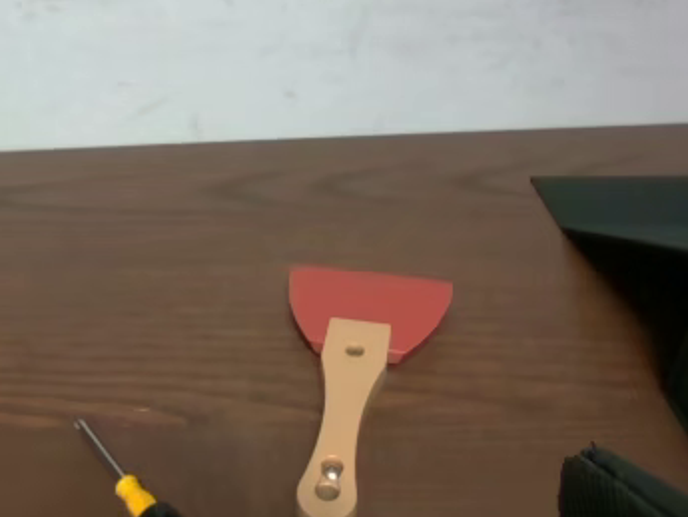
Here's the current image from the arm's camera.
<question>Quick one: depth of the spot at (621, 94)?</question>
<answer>629 mm</answer>
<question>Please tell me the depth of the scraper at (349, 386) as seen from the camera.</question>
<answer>319 mm</answer>
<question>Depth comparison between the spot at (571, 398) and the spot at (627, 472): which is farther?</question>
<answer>the spot at (571, 398)</answer>
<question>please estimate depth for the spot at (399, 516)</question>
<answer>280 mm</answer>
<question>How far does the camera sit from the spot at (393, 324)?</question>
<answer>363 mm</answer>
